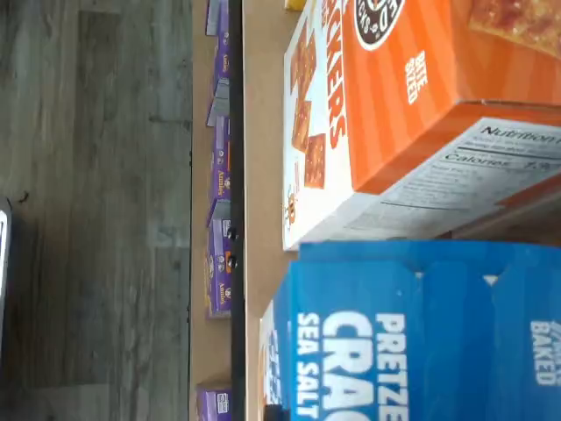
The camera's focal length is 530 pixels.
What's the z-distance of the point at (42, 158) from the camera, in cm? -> 101.9cm
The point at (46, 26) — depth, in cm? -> 108.8cm
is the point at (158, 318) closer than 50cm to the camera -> nope
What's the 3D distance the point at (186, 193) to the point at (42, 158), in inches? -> 10.9in
